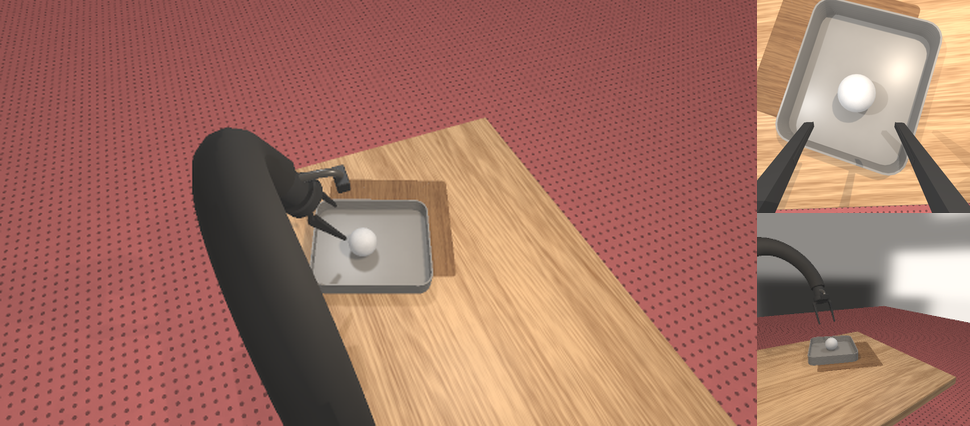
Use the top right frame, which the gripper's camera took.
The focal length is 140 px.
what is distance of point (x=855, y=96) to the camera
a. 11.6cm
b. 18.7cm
b
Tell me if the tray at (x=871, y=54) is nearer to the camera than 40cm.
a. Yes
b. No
a
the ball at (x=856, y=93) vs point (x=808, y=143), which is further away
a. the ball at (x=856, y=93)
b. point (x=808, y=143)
b
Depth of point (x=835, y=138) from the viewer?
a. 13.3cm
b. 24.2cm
b
